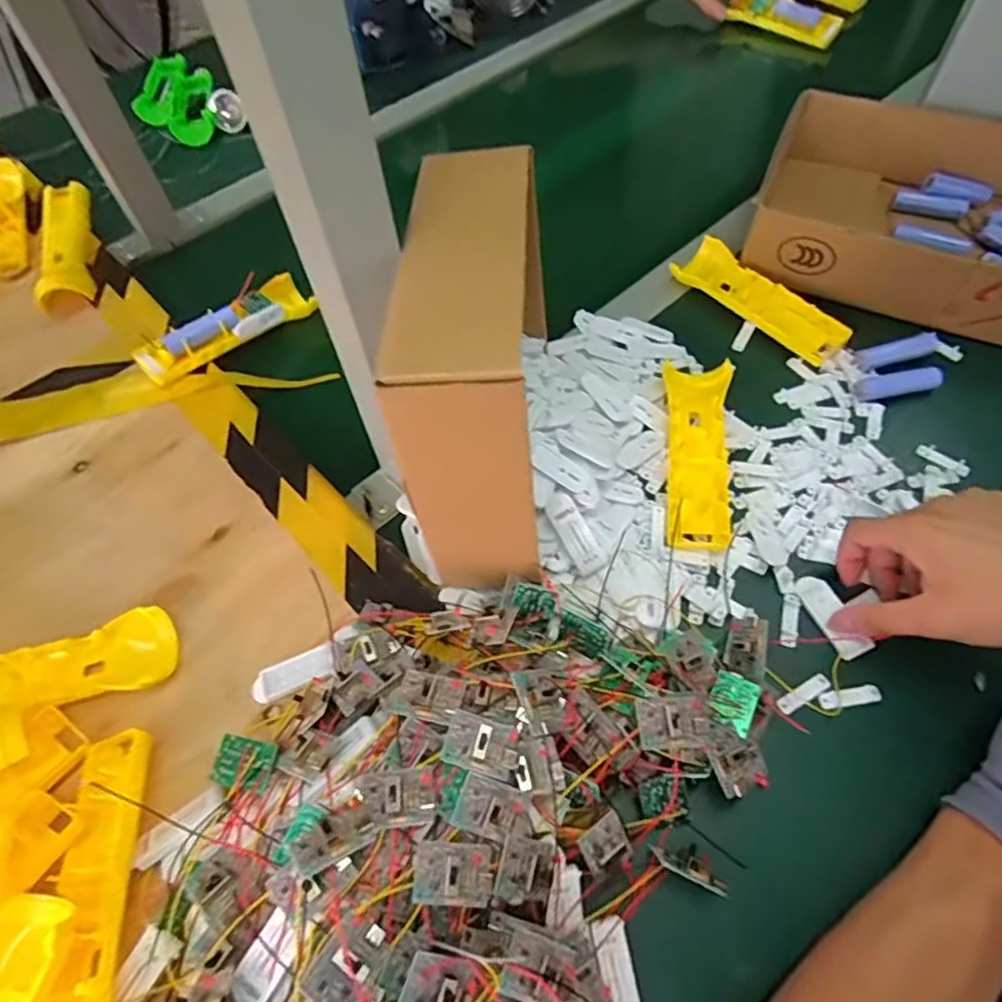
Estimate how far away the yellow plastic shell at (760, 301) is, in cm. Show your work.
Opposite edges: (692, 255), (837, 352)
Real span ≈ 15.7 cm
Apparent span = √((837 - 692)² + (352 - 255)²) = 174 px
Focal length ≈ 640 px
Depth = focal length × real span / apparent span = 640 × 15.7 / 174 = 57.7 cm
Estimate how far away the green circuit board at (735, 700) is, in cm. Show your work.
Opposite edges: (741, 675), (722, 723)
Real span ≈ 3.1 cm
Apparent span = √((741 - 722)² + (723 - 675)²) = 52 px
Depth = focal length × real span / apparent span = 640 × 3.1 / 52 = 38.2 cm
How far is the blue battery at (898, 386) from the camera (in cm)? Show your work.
Opposite edges: (853, 390), (943, 379)
Real span ≈ 7.4 cm
Apparent span = √((943 - 853)² + (390 - 379)²) = 91 px
Depth = focal length × real span / apparent span = 640 × 7.4 / 91 = 52.0 cm
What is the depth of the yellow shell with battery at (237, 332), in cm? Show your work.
Opposite edges: (140, 370), (299, 292)
Real span ≈ 15.8 cm
Apparent span = √((299 - 140)² + (370 - 292)²) = 177 px
Depth = focal length × real span / apparent span = 640 × 15.8 / 177 = 57.1 cm
